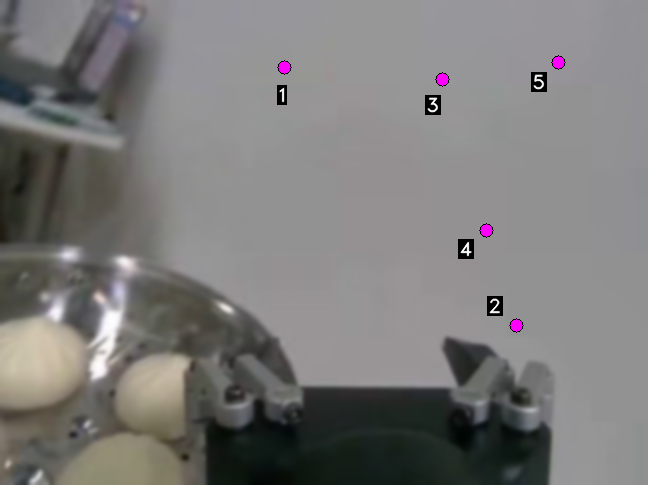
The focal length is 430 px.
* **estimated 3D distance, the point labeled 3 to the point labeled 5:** 12.4 cm
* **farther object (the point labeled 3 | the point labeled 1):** the point labeled 1
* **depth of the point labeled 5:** 39.5 cm
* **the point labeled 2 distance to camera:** 40.0 cm
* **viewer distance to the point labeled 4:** 43.0 cm
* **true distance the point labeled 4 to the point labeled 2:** 9.7 cm
